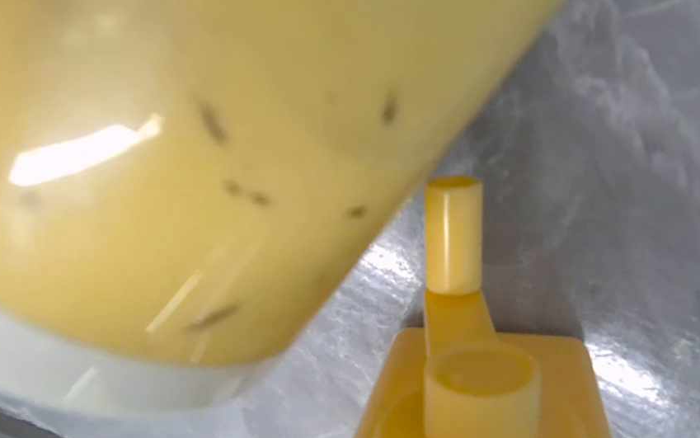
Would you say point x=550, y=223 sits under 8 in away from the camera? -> Yes
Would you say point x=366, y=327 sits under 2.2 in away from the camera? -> No
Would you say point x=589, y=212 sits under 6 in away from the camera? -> Yes
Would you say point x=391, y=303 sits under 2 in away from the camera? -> No
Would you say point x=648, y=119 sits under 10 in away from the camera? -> Yes
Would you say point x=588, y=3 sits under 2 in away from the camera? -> No
